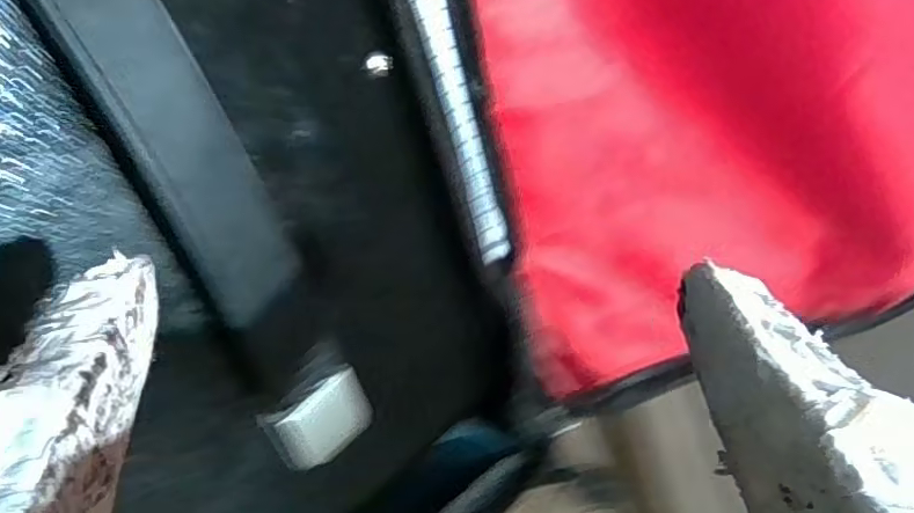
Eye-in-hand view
The pale buckle width in cm? -> 3.4 centimetres
Where along the depth axis is the case, counting from the camera in cm? -> 23.5 centimetres
How far is the pale buckle located from the case in cm? -> 7.9 centimetres
